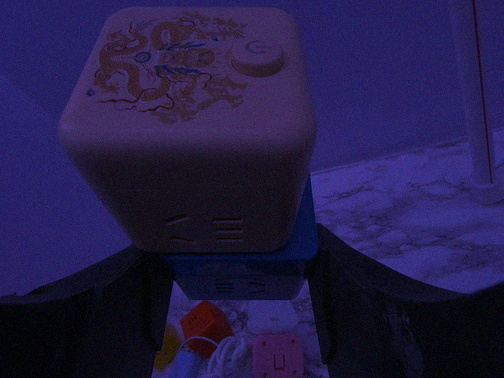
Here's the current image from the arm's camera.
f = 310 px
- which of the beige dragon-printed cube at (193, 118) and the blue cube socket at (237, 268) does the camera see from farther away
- the blue cube socket
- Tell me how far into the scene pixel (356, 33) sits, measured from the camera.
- 47.5 centimetres
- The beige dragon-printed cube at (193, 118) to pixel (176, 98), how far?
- 0.8 centimetres
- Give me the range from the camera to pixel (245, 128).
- 6.4 centimetres
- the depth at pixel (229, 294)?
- 14.2 centimetres
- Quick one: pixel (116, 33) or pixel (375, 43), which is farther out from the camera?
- pixel (375, 43)
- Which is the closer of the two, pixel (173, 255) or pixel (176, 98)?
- pixel (176, 98)
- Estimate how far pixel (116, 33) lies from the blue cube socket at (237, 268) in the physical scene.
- 8.2 centimetres
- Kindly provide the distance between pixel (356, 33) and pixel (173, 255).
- 49.0 centimetres
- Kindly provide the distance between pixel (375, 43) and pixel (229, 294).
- 48.0 centimetres
